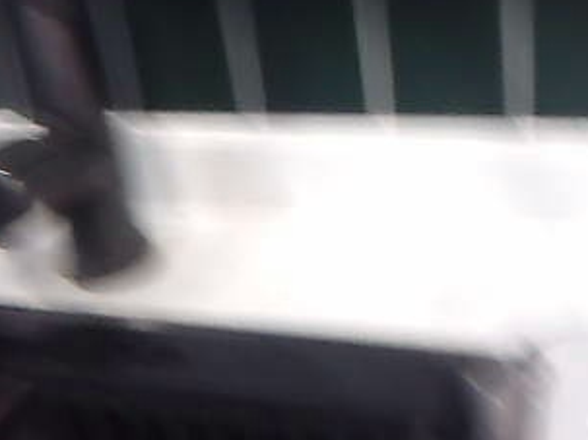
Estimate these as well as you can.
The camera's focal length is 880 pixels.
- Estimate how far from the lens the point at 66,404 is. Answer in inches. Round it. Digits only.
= 16
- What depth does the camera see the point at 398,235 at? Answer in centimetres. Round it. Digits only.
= 50
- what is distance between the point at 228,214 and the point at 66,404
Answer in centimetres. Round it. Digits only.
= 16
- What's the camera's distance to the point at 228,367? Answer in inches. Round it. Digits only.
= 16
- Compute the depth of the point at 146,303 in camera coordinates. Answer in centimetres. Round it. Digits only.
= 47
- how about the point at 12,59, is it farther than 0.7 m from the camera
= nope
